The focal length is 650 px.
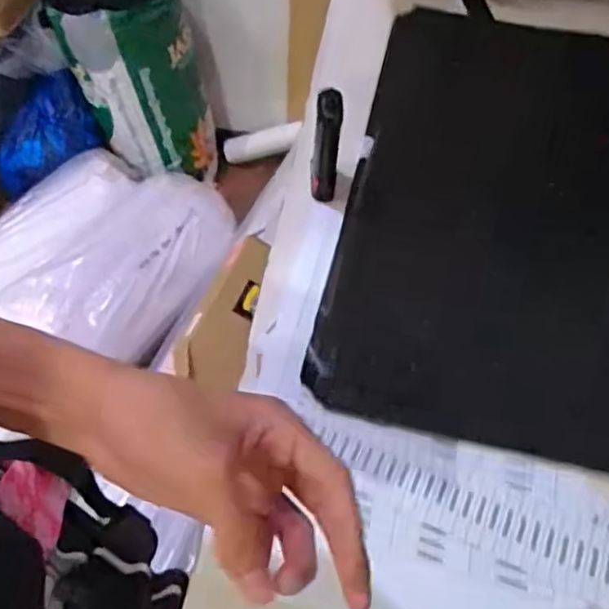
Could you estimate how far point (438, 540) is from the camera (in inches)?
15.57

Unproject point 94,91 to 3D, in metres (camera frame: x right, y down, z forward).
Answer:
(-0.483, -0.491, 1.417)

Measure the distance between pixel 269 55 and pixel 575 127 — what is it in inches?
45.20

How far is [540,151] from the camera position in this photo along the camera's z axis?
1.857ft

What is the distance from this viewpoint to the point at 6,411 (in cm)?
31.1

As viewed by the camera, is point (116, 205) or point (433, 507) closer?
point (433, 507)

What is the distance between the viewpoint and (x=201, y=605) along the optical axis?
1.248 ft

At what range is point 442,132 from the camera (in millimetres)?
606

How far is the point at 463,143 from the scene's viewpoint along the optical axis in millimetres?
598

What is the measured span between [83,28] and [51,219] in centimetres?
44.3

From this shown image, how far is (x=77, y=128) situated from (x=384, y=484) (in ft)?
4.410

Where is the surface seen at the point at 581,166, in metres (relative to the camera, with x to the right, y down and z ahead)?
(0.223, -0.113, 0.549)

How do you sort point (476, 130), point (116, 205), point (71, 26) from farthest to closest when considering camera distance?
point (116, 205), point (71, 26), point (476, 130)

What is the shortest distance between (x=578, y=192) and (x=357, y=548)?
1.240 ft

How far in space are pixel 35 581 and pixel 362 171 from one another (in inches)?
16.04

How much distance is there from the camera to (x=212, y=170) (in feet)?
5.756

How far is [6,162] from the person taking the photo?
152.7 cm

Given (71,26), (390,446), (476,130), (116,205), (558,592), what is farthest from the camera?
(116,205)

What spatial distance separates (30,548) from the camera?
383 millimetres

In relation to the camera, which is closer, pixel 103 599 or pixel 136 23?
pixel 103 599

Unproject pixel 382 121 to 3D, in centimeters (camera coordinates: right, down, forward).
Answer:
(7.4, -18.0, 63.5)

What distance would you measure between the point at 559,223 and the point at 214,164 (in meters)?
1.319

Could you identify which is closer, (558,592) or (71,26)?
(558,592)
